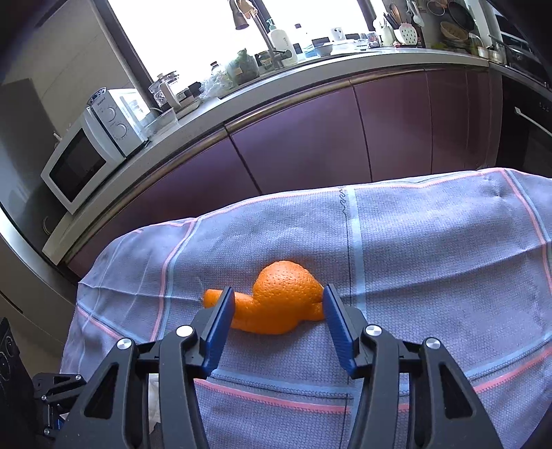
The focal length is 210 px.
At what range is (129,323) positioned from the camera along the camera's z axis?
17.5 centimetres

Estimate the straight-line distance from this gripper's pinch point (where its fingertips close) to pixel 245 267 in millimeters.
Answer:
40

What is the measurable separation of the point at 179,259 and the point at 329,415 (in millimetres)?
175

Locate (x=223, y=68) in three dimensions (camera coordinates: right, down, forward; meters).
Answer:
(-0.236, -0.739, 0.677)

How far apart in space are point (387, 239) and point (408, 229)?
0.057ft

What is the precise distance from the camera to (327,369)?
0.323 feet

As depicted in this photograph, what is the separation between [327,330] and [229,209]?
0.149 metres

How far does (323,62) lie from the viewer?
41.7 centimetres

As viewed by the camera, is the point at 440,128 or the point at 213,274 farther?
the point at 440,128

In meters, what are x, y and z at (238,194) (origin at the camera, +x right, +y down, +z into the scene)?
(-0.099, -0.113, 0.530)

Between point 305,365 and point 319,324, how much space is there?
0.026 meters

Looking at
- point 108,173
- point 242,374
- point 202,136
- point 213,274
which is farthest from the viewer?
point 108,173

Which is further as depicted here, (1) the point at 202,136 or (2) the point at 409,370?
(1) the point at 202,136

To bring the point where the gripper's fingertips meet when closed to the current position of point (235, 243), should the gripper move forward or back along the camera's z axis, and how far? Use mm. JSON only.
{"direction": "forward", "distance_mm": 43}

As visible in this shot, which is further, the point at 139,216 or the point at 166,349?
the point at 139,216

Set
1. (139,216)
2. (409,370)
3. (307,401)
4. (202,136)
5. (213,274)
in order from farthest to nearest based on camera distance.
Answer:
1. (139,216)
2. (202,136)
3. (213,274)
4. (307,401)
5. (409,370)

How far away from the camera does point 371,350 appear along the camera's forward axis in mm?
68

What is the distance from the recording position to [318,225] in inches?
6.02

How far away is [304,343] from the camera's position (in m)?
0.113

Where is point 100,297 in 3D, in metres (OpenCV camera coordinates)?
(-0.253, 0.083, 0.215)

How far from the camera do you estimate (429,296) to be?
9.7 centimetres

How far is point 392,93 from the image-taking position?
437 mm

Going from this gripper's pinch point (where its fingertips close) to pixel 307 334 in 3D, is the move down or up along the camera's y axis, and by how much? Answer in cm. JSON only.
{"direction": "down", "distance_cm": 2.0}

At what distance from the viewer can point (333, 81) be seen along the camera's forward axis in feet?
1.304

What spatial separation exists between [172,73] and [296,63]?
21.26 inches

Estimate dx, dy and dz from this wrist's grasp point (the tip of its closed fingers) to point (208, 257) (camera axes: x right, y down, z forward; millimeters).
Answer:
(-59, -21, 44)

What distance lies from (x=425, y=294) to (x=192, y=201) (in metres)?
0.517
